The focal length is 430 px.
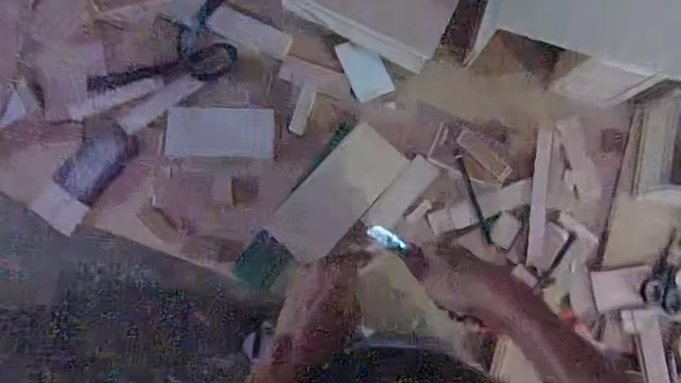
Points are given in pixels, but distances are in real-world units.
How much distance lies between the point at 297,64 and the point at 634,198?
482 mm

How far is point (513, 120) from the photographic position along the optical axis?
59.2 cm

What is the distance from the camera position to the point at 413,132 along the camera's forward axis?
1.947ft

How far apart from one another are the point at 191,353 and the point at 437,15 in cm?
49.3

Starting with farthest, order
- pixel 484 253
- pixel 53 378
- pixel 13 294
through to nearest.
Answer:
pixel 484 253 → pixel 13 294 → pixel 53 378

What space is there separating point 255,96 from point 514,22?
1.594 ft

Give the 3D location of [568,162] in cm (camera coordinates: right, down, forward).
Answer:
(31.0, -4.0, 59.0)

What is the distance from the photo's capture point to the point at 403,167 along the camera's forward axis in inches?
23.33

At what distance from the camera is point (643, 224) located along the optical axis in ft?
1.844

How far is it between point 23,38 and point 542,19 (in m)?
0.767

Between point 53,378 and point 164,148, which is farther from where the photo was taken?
point 164,148

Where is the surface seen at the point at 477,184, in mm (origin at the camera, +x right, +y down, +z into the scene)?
(181, -9, 575)

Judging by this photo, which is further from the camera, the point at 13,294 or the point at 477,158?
the point at 477,158

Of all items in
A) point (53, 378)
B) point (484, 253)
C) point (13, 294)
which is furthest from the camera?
point (484, 253)

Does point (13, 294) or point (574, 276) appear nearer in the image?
point (13, 294)

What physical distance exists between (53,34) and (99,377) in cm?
44.0

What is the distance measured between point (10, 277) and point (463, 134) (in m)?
0.541

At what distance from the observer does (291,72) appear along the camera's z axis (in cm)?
59.4

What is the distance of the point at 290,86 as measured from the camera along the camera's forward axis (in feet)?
1.945

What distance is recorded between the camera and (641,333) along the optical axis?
0.545 meters

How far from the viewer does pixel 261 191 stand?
579mm

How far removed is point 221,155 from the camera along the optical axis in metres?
0.584

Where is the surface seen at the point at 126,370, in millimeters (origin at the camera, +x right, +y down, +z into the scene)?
(-194, 162, 395)
